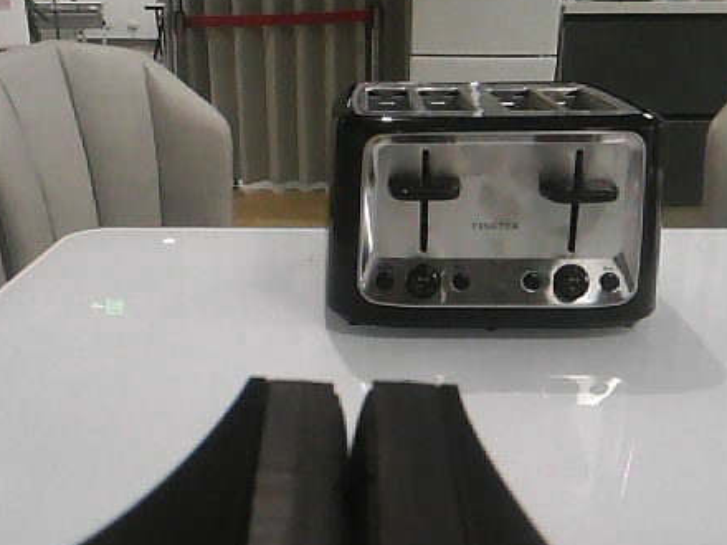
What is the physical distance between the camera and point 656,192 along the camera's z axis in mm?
618

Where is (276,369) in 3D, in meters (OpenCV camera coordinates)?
(-0.064, 0.071, 0.596)

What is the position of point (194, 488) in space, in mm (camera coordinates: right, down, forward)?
(-18, 23, 88)

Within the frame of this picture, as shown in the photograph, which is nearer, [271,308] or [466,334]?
[466,334]

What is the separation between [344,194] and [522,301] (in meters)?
0.162

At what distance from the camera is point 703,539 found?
41.6 centimetres

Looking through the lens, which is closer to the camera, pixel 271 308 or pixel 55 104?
pixel 271 308

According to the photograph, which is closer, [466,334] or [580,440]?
[580,440]

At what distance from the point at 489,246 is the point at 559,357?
99mm

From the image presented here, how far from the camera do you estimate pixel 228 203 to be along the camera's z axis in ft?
5.415

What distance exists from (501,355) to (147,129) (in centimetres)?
114.2

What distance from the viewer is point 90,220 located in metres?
1.483

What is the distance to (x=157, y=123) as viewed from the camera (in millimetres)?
1581

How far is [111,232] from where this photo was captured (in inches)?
36.21

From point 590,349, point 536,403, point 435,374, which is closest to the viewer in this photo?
point 536,403

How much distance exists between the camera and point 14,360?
0.610 m

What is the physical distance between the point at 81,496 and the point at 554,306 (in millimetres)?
368

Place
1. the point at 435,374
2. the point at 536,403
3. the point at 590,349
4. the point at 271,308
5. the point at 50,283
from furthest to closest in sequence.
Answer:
the point at 50,283
the point at 271,308
the point at 590,349
the point at 435,374
the point at 536,403

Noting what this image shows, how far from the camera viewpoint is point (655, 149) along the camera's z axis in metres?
0.605

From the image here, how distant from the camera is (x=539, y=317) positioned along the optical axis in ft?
2.093

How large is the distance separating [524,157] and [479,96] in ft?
0.438

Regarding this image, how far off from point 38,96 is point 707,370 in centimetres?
122.3

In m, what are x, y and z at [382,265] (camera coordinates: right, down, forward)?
(0.015, -0.006, 0.636)
